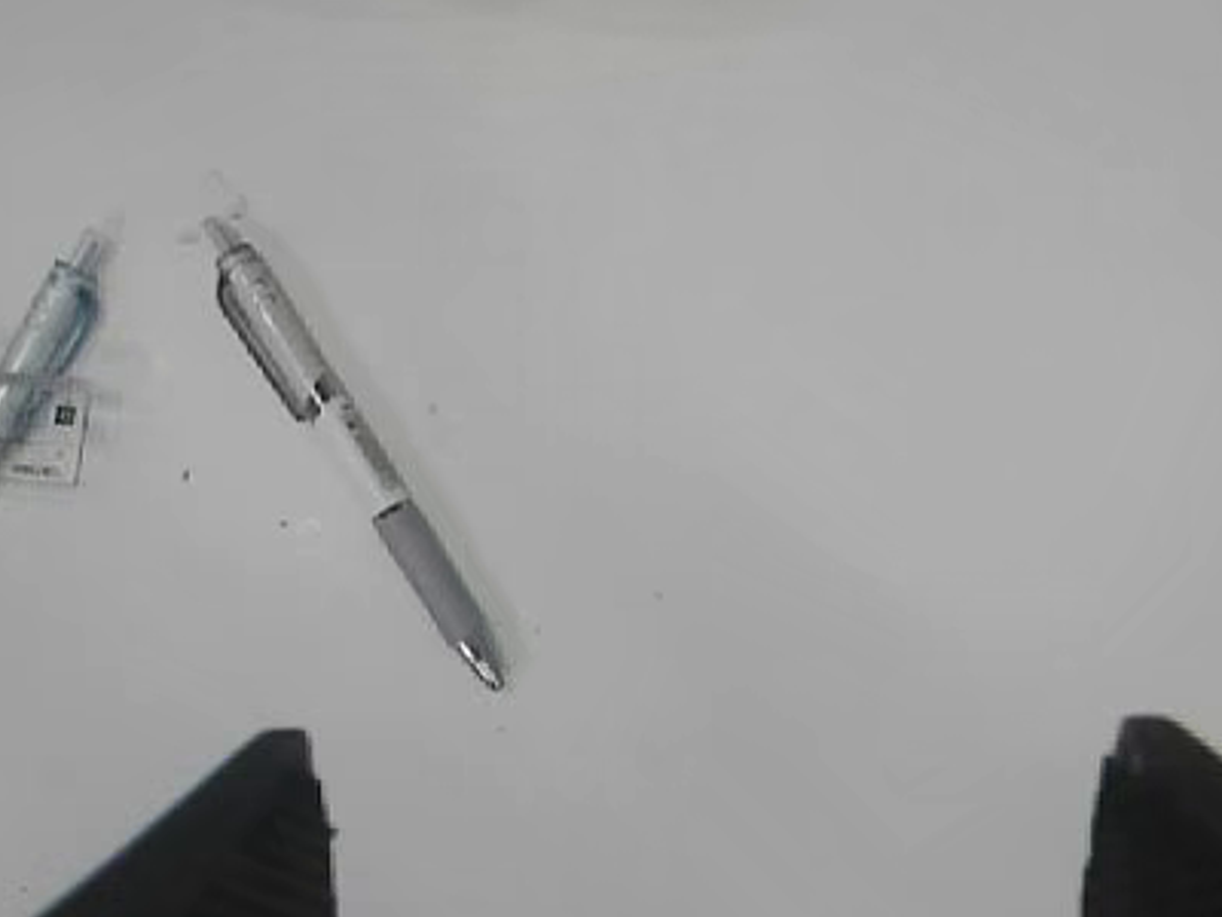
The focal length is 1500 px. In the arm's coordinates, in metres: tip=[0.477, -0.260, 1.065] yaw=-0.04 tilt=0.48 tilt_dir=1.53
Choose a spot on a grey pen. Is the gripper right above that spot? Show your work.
Grey pen: pixel (255, 298)
Where the gripper would land: (683, 609)
Gap right in the picture: about -0.114 m
Gap up in the picture: about 0.084 m
Picture right, in the arm's axes = (cos(yaw), sin(yaw)) = (cos(-0.04), sin(-0.04)) = (0.999, -0.040)
Picture up, in the arm's axes = (-sin(yaw), cos(yaw)) = (0.040, 0.999)
Move = gap right * picture right + gap up * picture up = -0.114 * (0.999, -0.040) + 0.084 * (0.040, 0.999) = (-0.111, 0.088) m
Goal = tip + move = (0.477, -0.260) + (-0.111, 0.088) = (0.366, -0.172) m
Length of the move = sqrt((-0.111)^2 + 0.088^2) = 0.142 m
Lined up (within 0.02 m)? 0.142 >= 0.02, so no
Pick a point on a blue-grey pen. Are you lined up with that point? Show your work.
Blue-grey pen: pixel (62, 313)
Where the gripper would land: (683, 609)
Gap right in the picture: about -0.166 m
Gap up in the picture: about 0.080 m
Picture right, in the arm's axes = (cos(yaw), sin(yaw)) = (cos(-0.04), sin(-0.04)) = (0.999, -0.040)
Picture up, in the arm's axes = (-sin(yaw), cos(yaw)) = (0.040, 0.999)
Move = gap right * picture right + gap up * picture up = -0.166 * (0.999, -0.040) + 0.080 * (0.040, 0.999) = (-0.163, 0.087) m
Goal = tip + move = (0.477, -0.260) + (-0.163, 0.087) = (0.314, -0.173) m
Length of the move = sqrt((-0.163)^2 + 0.087^2) = 0.185 m
Lined up (within 0.02 m)? 0.185 >= 0.02, so no
